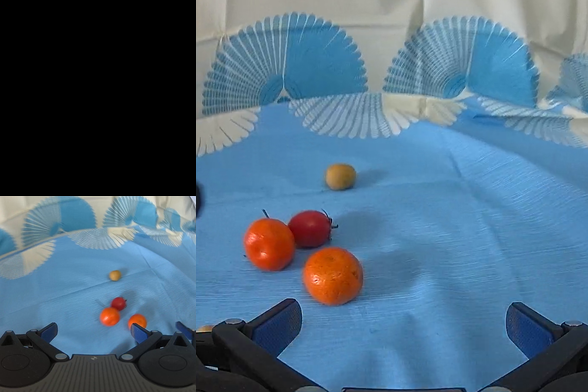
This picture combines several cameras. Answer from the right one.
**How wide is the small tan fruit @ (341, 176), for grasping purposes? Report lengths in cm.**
2.9 centimetres.

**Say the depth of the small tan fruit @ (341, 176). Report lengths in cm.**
27.7 centimetres.

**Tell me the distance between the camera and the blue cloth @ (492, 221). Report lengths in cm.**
25.8 centimetres.

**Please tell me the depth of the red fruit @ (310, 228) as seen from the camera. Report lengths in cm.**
22.1 centimetres.

